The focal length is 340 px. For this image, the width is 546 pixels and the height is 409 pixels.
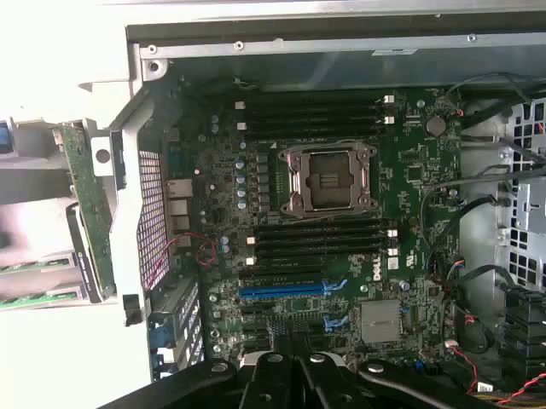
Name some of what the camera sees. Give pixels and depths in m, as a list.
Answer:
- bare processor socket (328, 178): 0.348 m
- motherboard (409, 170): 0.354 m

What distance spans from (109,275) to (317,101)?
266 mm

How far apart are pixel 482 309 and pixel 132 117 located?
0.421m

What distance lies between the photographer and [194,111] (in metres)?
0.337

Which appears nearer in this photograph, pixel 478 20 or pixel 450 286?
pixel 478 20

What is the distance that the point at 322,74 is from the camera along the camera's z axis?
28.7 cm

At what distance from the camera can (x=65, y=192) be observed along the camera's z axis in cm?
35.4

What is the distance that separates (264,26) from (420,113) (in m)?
0.223

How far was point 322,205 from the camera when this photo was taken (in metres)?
0.351

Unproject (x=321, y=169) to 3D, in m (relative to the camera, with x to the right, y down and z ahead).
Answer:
(0.050, -0.041, 0.347)

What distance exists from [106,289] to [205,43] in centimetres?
23.7

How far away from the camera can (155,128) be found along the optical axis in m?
0.257

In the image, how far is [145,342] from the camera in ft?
0.683

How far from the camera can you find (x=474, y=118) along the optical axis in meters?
0.357

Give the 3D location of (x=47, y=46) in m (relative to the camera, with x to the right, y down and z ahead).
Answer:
(-0.232, -0.168, 0.343)

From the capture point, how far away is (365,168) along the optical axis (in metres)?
0.347

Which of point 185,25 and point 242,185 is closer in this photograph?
point 185,25
